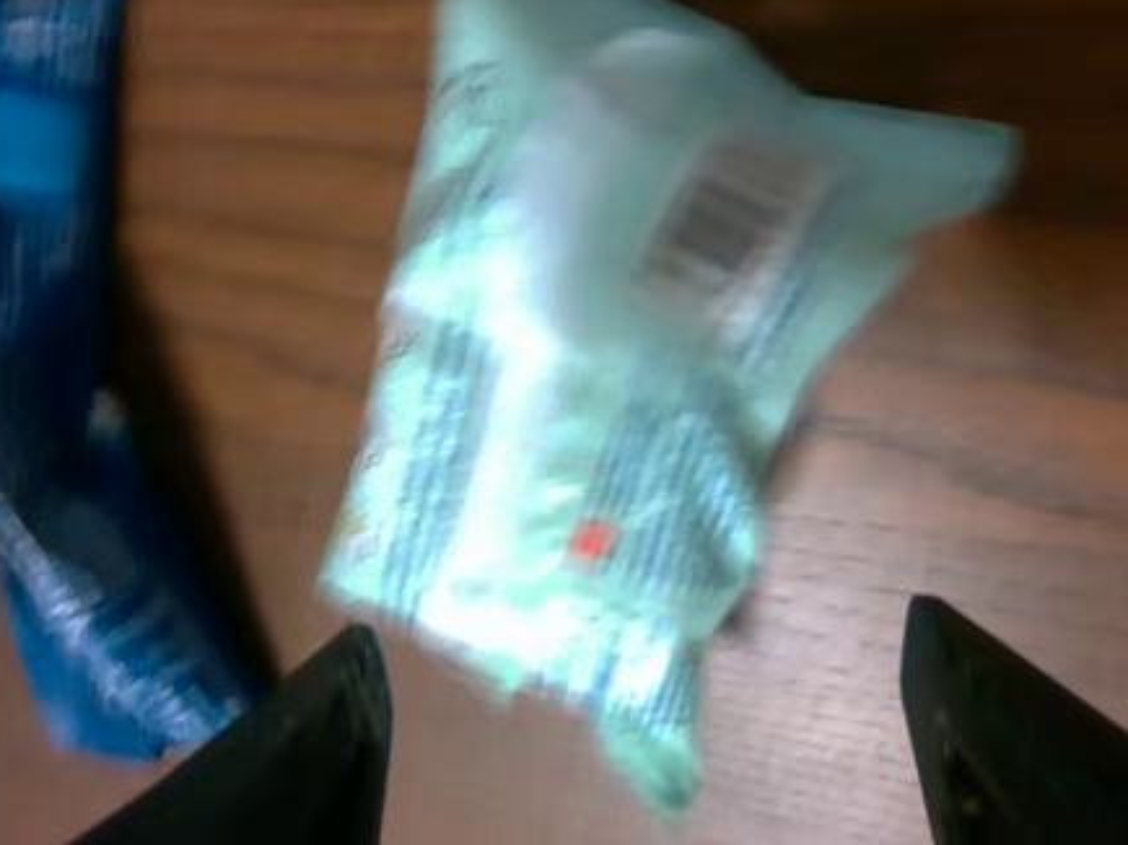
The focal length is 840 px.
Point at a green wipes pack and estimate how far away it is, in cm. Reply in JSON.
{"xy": [667, 211], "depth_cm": 10.7}
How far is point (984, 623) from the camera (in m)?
0.14
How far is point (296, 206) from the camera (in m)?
0.16
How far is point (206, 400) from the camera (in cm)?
18.4
